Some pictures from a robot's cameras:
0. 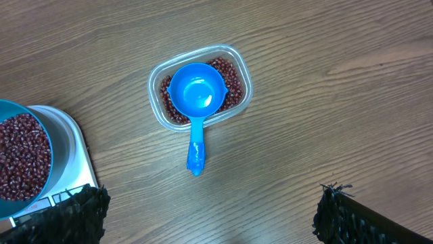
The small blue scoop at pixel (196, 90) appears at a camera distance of 38.0 centimeters.
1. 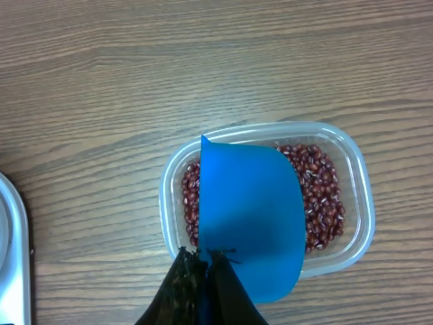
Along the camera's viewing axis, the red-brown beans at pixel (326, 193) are 24.6 centimeters out.
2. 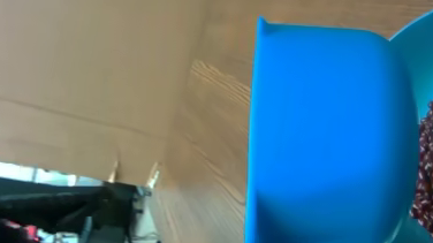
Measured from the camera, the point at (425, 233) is 24.5 centimeters away.
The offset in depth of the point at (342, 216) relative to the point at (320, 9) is -42.0 centimeters.
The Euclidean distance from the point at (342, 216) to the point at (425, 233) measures 19.5 centimeters.
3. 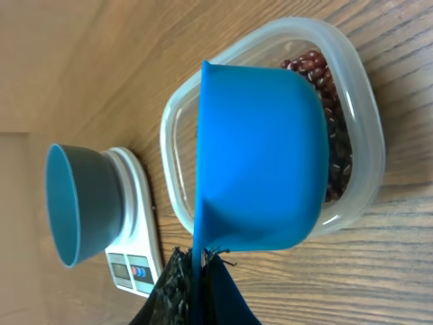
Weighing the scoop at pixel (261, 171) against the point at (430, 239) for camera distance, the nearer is the scoop at pixel (261, 171).
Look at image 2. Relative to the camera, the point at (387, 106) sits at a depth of 9.9 centimeters.
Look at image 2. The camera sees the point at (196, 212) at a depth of 73.5 centimeters.
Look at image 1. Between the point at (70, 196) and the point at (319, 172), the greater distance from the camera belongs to the point at (70, 196).
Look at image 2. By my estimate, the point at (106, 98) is 97.4 centimeters from the camera.
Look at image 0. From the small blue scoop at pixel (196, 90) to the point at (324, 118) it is 25.1 centimeters.
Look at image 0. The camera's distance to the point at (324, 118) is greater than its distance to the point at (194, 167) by 9.3 centimeters.
